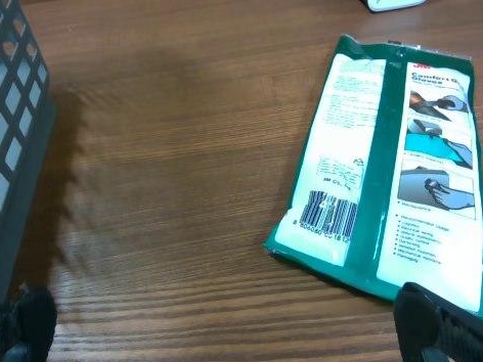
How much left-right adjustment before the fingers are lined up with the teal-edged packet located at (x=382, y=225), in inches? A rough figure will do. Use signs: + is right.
4

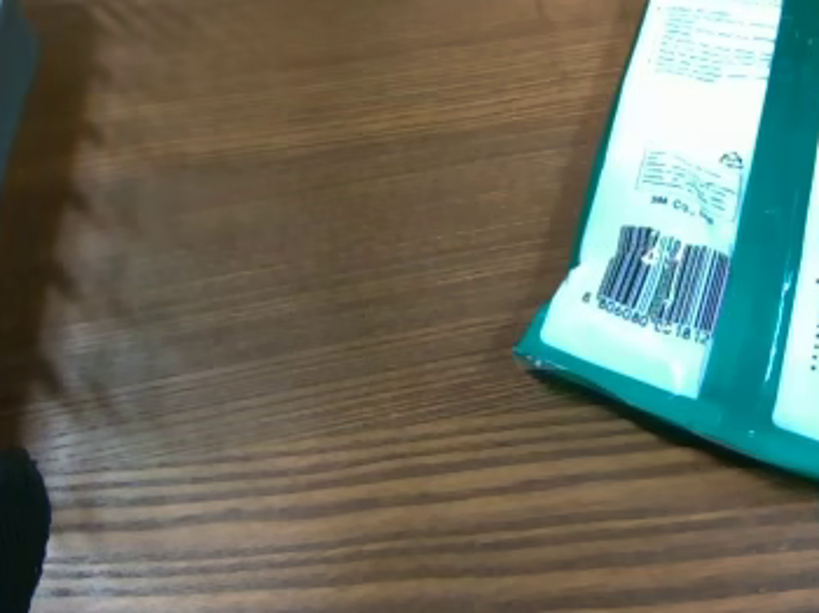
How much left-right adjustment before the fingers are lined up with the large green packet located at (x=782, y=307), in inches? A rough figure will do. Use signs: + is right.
4

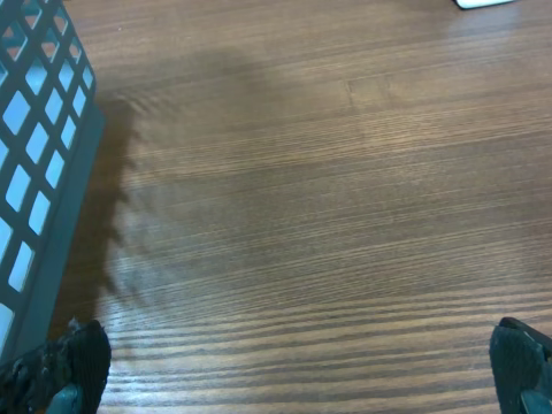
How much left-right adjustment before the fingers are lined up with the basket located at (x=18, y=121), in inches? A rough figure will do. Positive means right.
-6

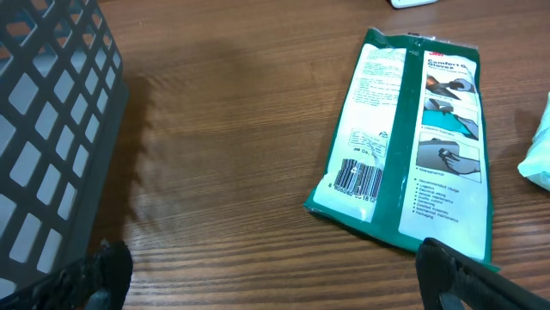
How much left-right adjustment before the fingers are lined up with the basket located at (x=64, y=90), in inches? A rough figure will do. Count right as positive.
-6

